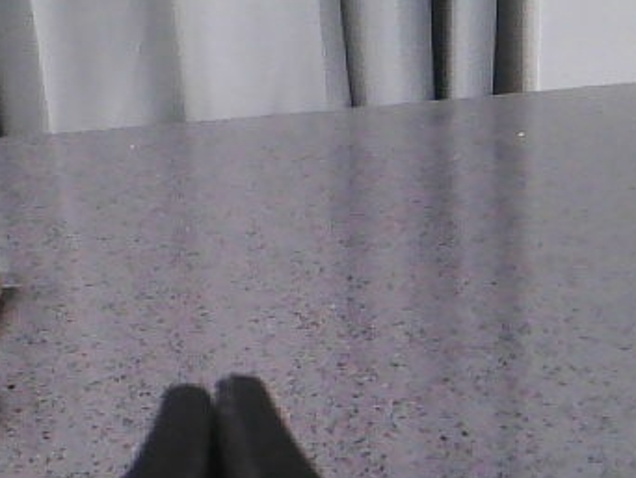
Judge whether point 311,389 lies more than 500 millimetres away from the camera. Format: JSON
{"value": false}
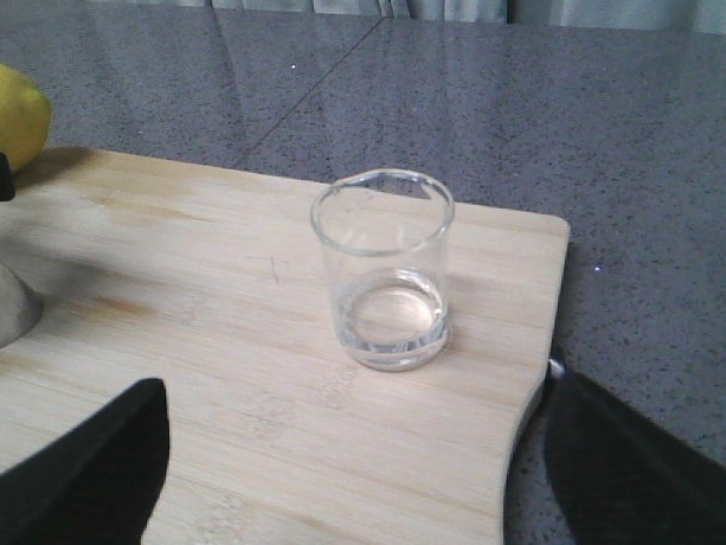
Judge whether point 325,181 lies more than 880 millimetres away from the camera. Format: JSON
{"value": false}
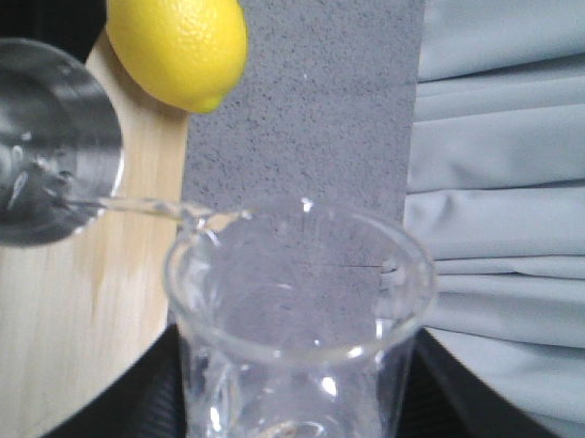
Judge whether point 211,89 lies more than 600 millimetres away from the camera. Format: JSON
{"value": false}
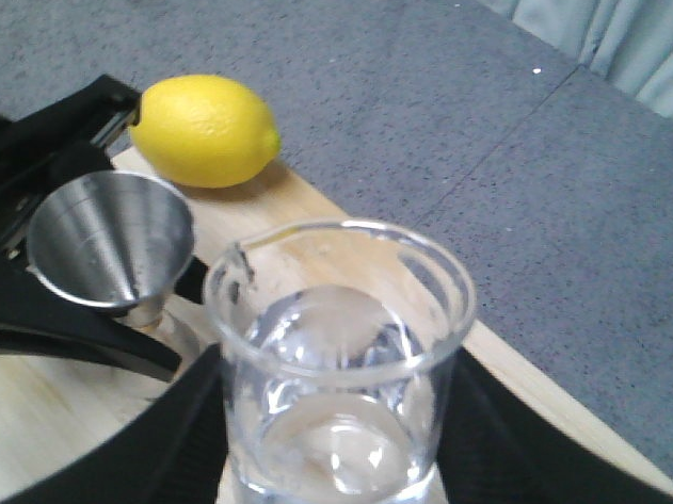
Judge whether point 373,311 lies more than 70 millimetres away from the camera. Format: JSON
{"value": true}
